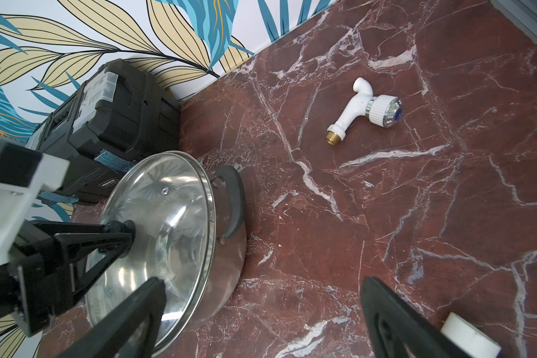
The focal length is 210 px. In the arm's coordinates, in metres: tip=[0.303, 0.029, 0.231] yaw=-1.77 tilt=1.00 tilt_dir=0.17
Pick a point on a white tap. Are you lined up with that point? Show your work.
White tap: pixel (382, 108)
Going straight down, the gripper lands at: (343, 280)
Error right in the image ≈ 0.086 m
Error up in the image ≈ 0.192 m
Image right, in the arm's axes = (cos(yaw), sin(yaw)) = (cos(-1.77), sin(-1.77)) = (-0.198, -0.980)
Image up, in the arm's axes = (-sin(yaw), cos(yaw)) = (0.980, -0.198)
Move = error right × image right + error up × image up = 0.086 × (-0.198, -0.980) + 0.192 × (0.980, -0.198) = (0.171, -0.122) m
Target = tip + move = (0.303, 0.029) + (0.171, -0.122) = (0.474, -0.093) m
Distance to move = √(0.171² + (-0.122)²) = 0.210 m
Lined up (within 0.02 m)? 0.210 ≥ 0.02, so no
